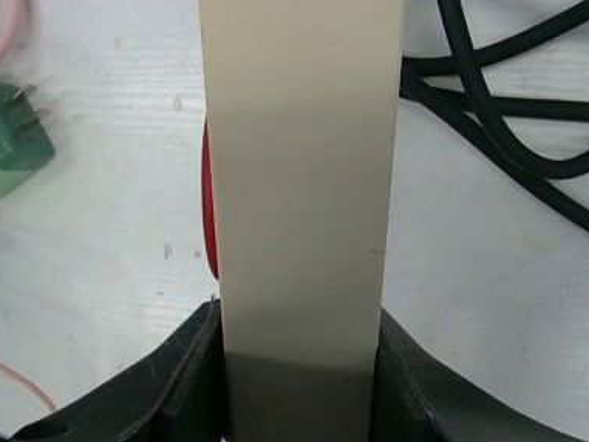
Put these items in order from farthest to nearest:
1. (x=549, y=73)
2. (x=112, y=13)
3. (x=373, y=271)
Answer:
(x=112, y=13) → (x=549, y=73) → (x=373, y=271)

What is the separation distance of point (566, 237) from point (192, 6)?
176 millimetres

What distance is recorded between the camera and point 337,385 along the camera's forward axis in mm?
113

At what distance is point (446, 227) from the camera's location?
23.3 centimetres

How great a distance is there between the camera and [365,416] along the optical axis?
4.56 inches

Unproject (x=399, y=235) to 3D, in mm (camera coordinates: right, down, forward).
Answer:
(41, 6, 240)

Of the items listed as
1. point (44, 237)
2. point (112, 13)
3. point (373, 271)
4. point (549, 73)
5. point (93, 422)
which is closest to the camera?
point (93, 422)

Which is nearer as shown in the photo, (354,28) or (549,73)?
(354,28)

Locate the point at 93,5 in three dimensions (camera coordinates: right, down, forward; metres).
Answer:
(-0.090, -0.096, 0.275)

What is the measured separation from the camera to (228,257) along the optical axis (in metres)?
0.102

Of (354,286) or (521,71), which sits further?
(521,71)

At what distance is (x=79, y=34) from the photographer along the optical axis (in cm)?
27.9

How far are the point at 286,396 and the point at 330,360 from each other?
1.1cm

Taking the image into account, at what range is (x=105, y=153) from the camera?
0.281 meters

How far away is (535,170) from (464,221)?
33 millimetres

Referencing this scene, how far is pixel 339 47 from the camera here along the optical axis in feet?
0.283

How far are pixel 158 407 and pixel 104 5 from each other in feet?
0.768

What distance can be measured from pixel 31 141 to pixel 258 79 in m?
0.223

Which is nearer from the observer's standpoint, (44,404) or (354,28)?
(354,28)

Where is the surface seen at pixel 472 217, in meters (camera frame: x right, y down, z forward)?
(0.067, -0.001, 0.230)

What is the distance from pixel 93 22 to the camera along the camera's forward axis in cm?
27.6

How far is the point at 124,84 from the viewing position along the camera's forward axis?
0.899 feet
